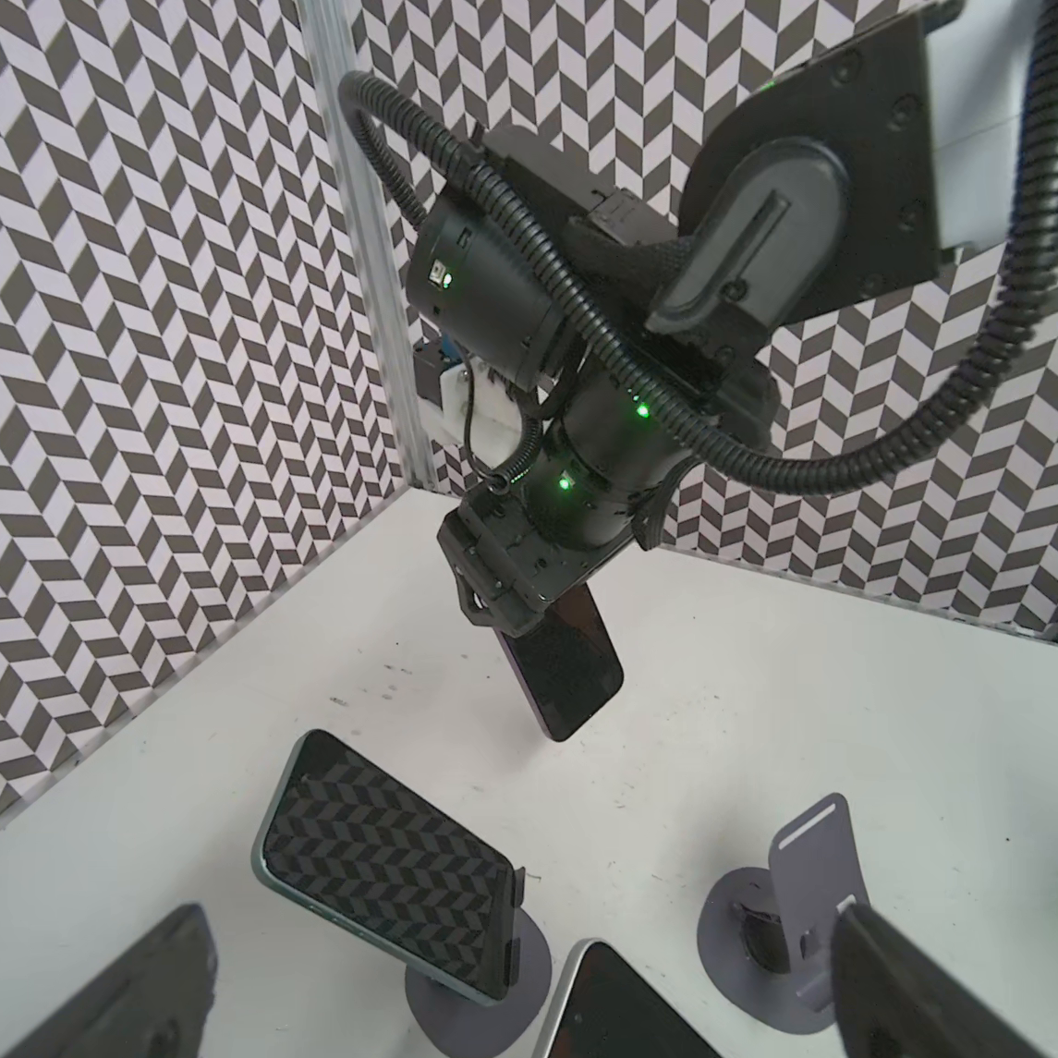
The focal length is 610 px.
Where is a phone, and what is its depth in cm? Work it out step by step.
Position in the image: (359, 849)
Opposite edges: (363, 938), (436, 809)
Apparent span = sqrt((436 - 363)^2 + (938 - 809)^2) = 148 px
True span ≈ 7.0 cm
Depth = focal length * true span / apparent span = 610 * 7.0 / 148 = 28.9 cm
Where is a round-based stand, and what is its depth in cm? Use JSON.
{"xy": [753, 988], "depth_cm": 34.9}
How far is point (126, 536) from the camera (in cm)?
54.7
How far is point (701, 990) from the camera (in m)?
0.35
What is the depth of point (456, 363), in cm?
32.7
